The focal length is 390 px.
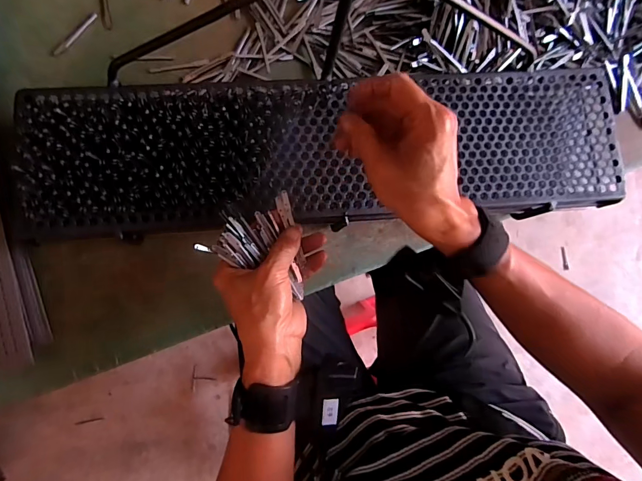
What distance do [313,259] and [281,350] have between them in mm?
91

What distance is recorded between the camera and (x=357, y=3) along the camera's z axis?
18.62 inches

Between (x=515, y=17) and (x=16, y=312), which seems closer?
(x=16, y=312)

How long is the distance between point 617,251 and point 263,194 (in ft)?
3.808

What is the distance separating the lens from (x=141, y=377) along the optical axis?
94.3 centimetres

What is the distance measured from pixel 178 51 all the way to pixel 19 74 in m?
0.176

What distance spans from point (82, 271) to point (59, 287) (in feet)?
0.096

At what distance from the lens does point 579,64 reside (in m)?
0.481

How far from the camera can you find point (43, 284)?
15.70 inches

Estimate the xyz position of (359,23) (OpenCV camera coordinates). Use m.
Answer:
(0.046, -0.262, 0.469)

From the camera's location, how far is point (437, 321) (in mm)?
485

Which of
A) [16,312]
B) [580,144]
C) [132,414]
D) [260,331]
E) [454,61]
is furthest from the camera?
[132,414]

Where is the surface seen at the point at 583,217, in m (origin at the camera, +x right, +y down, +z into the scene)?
(0.727, -0.063, 1.107)

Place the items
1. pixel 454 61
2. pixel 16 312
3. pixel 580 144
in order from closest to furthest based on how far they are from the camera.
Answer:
pixel 16 312
pixel 580 144
pixel 454 61

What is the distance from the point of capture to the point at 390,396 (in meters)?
0.432

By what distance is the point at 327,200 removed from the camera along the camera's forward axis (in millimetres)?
379

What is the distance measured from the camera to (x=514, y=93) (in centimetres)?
41.8

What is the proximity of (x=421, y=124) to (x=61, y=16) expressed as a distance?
0.446m

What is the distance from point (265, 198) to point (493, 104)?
259mm

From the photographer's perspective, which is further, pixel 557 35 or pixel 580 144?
pixel 557 35

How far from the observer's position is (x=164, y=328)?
0.406m

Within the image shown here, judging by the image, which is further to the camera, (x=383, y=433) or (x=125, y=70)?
(x=125, y=70)

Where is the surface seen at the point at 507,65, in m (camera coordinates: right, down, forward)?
(0.221, -0.208, 0.470)
